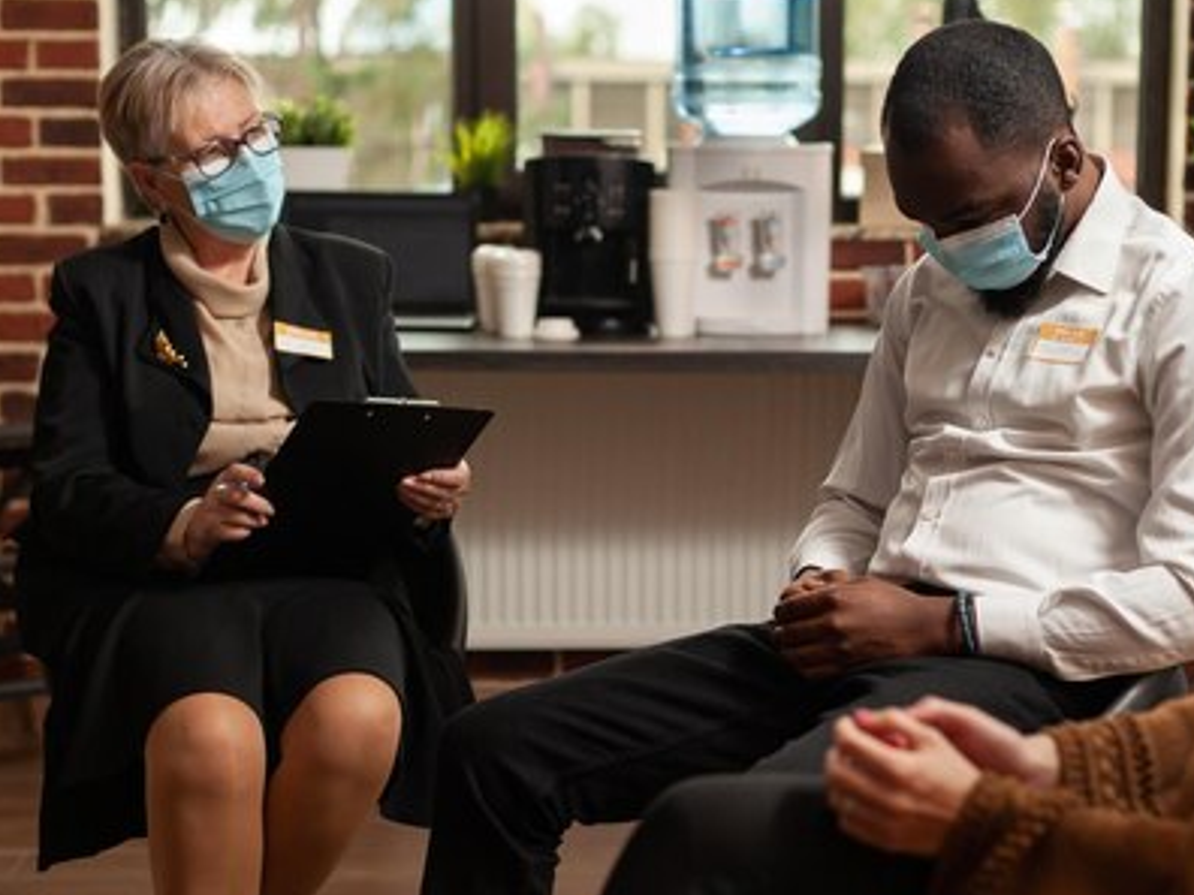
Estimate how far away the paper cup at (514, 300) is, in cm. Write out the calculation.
Edge pixels: (517, 247), (517, 341)
Real size ~ 16.4 cm
Apparent size = 341 - 247 = 94 px
Focal length ~ 2460 px
Depth = focal length * real size / apparent size = 2460 * 16.4 / 94 = 429.2 cm
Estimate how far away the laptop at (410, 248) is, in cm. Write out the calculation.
Edge pixels: (284, 221), (474, 221)
Real size ~ 34.6 cm
Apparent size = 474 - 284 = 190 px
Depth = focal length * real size / apparent size = 2460 * 34.6 / 190 = 448.0 cm
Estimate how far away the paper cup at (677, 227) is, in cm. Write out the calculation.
Edge pixels: (675, 188), (675, 254)
Real size ~ 11.6 cm
Apparent size = 254 - 188 = 66 px
Depth = focal length * real size / apparent size = 2460 * 11.6 / 66 = 432.4 cm
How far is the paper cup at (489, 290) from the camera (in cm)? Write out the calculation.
Edge pixels: (489, 244), (483, 332)
Real size ~ 15.7 cm
Apparent size = sqrt((489 - 483)**2 + (332 - 244)**2) = 88 px
Depth = focal length * real size / apparent size = 2460 * 15.7 / 88 = 438.9 cm
